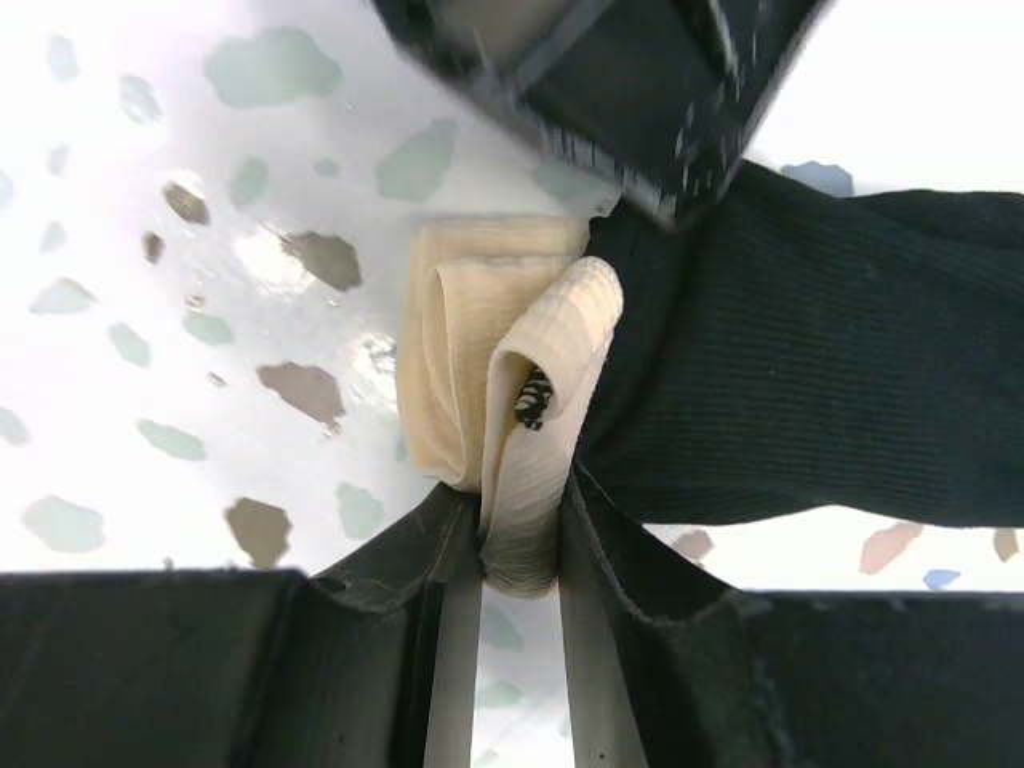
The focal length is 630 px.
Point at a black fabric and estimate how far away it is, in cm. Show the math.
Pixel: (816, 351)
Opposite edges: (800, 510), (802, 187)
Span in the image = √((802 - 800)² + (510 - 187)²) = 323 px
True span ≈ 7.6 cm
Distance = focal length · true span / span in the image = 630 · 7.6 / 323 = 14.8 cm
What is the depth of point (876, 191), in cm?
14.4
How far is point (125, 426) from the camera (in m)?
0.148
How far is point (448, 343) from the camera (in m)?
0.114
